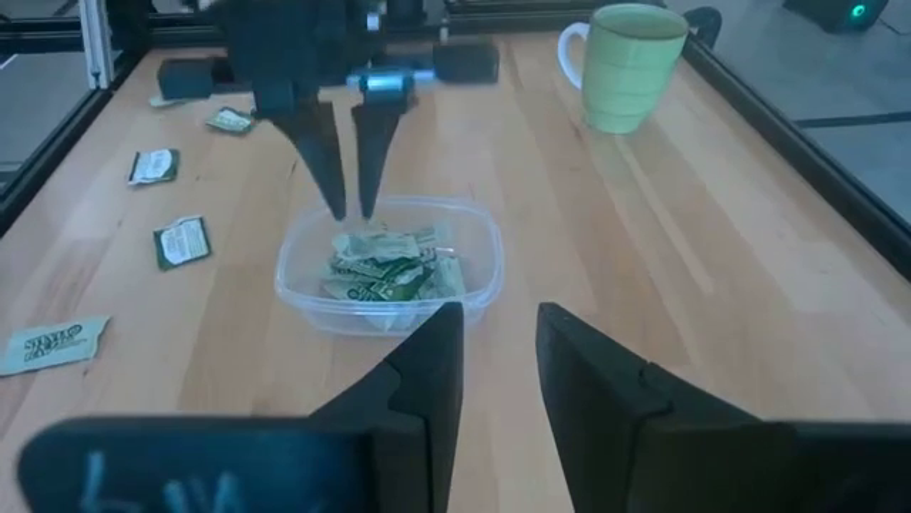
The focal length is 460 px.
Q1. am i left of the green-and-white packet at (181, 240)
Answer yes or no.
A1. No

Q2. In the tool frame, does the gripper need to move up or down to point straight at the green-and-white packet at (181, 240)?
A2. Down

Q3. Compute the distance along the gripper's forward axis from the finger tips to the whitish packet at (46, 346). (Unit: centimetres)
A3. About 16.7 centimetres

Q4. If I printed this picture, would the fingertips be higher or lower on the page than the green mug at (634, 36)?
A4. Lower

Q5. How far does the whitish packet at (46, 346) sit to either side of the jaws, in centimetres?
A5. 28.2 centimetres left

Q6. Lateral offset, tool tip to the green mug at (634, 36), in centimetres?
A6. 14.7 centimetres right

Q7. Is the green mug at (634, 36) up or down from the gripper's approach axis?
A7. Up

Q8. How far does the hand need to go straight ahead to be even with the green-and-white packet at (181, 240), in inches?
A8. About 10.1 inches

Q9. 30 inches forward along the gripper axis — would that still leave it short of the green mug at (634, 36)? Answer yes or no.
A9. No

